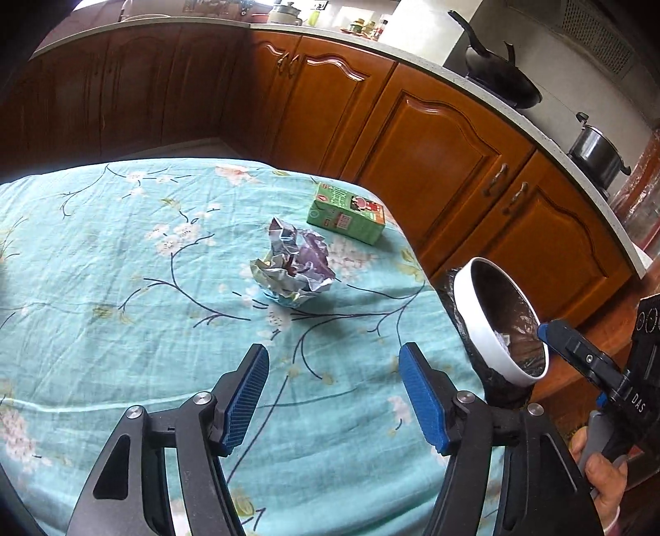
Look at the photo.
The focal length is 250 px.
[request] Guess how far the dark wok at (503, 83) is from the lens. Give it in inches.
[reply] Somewhere near 19.4 inches.
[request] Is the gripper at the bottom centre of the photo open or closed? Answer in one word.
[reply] Open
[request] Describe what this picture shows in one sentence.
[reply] A gripper with blue pads reaches over a kitchen table with a light blue floral cloth, on which lie a crumpled piece of foil and a green box, with a lined white bin, wooden cabinets and a hand holding another gripper nearby.
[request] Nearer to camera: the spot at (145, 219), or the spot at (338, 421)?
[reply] Should be the spot at (338, 421).
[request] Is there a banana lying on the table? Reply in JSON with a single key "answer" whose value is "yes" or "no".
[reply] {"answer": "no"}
